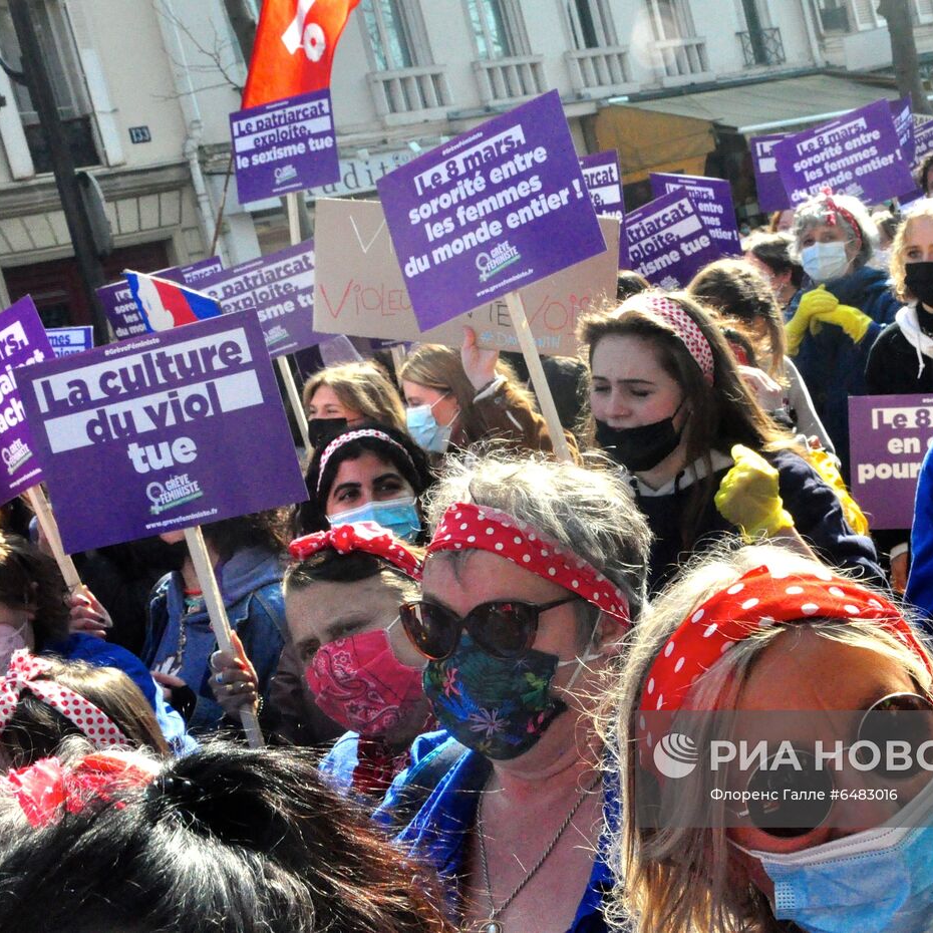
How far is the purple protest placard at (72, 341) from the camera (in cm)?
748.0
